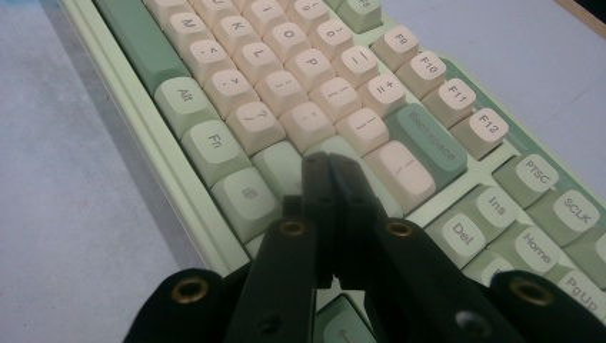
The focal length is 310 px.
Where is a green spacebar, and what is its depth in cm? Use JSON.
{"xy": [146, 46], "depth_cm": 12.5}
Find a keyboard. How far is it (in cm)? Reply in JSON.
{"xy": [253, 83], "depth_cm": 13.1}
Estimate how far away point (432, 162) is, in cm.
12.2
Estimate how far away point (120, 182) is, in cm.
12.5
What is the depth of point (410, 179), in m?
0.118
